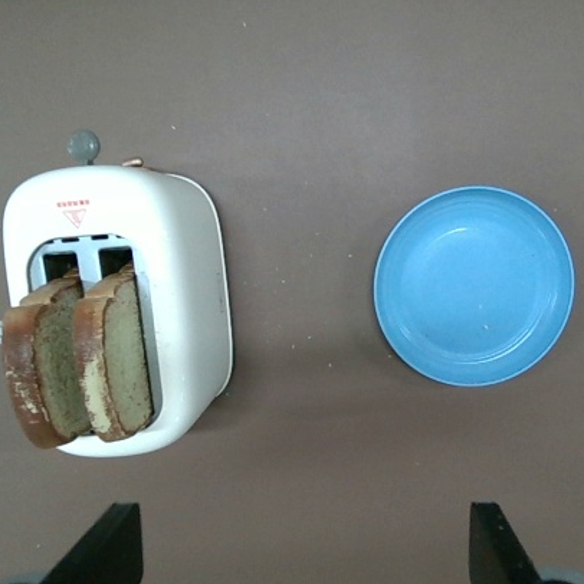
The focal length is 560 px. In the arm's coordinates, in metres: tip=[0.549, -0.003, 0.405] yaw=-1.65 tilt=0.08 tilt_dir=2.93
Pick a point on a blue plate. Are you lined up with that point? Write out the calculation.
Blue plate: at (473, 282)
Going straight down, the gripper lands at: (337, 296)
Error right in the picture ≈ 0.138 m
Error up in the picture ≈ 0.012 m
Picture right, in the arm's axes = (cos(yaw), sin(yaw)) = (cos(-1.65), sin(-1.65)) = (-0.079, -0.997)
Picture up, in the arm's axes = (-sin(yaw), cos(yaw)) = (0.997, -0.079)
Move = error right * picture right + error up * picture up = 0.138 * (-0.079, -0.997) + 0.012 * (0.997, -0.079) = (0.001, -0.139) m
Target = tip + move = (0.549, -0.003) + (0.001, -0.139) = (0.550, -0.142) m
Length of the move = sqrt(0.001^2 + (-0.139)^2) = 0.139 m
Lined up (within 0.02 m)? 0.139 >= 0.02, so no
